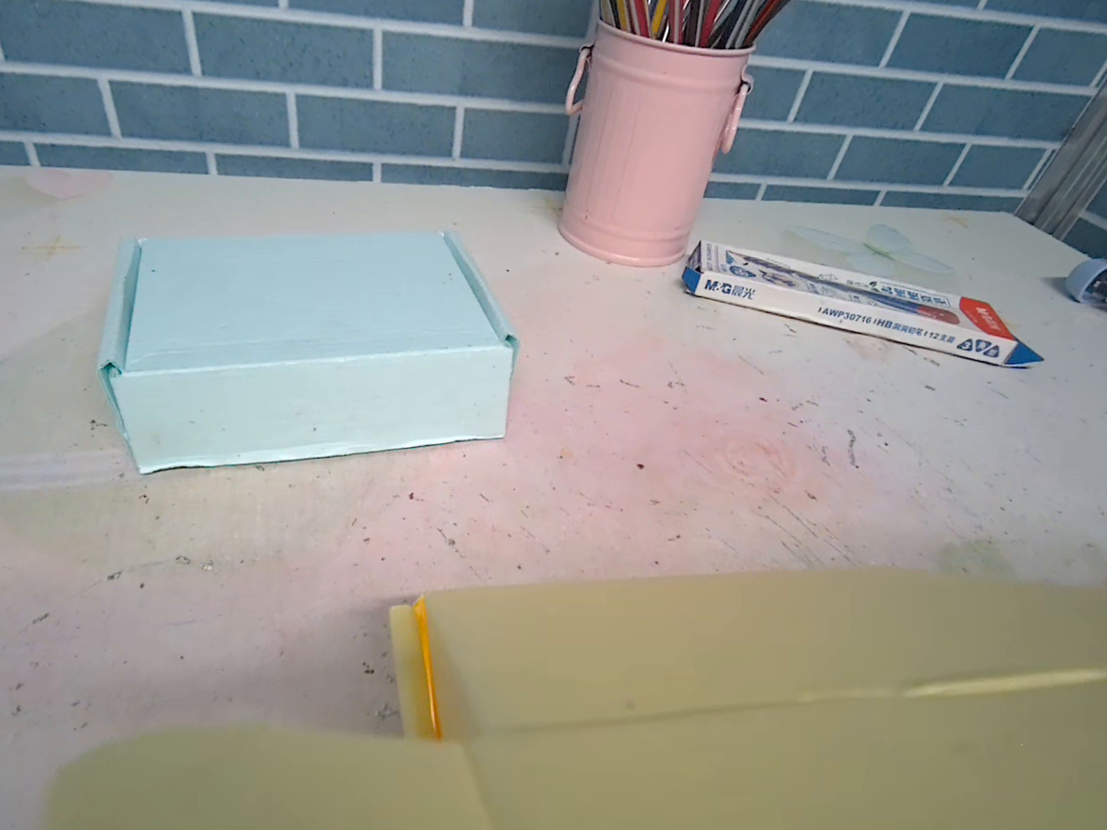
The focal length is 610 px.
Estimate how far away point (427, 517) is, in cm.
23.7
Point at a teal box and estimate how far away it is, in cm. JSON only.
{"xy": [280, 347], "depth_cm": 23.3}
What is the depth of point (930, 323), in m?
0.36
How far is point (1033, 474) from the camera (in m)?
0.30
